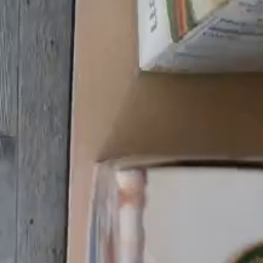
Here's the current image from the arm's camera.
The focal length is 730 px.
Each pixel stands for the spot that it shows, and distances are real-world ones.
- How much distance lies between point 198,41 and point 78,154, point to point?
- Around 10.2 centimeters.
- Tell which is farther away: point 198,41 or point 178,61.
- Point 178,61.
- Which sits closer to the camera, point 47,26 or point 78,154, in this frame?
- Point 78,154.
